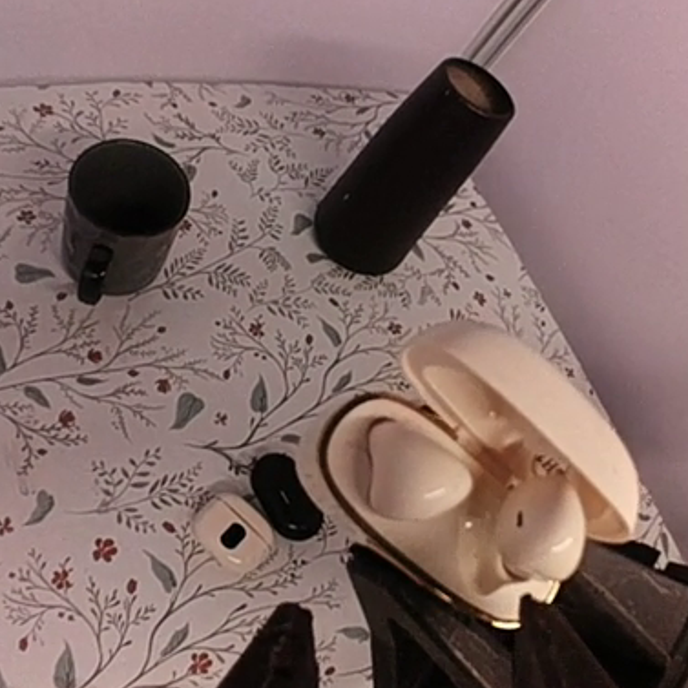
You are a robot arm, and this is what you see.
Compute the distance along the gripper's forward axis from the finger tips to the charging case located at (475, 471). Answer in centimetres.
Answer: 2 cm
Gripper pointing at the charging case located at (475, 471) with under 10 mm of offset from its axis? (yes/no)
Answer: No
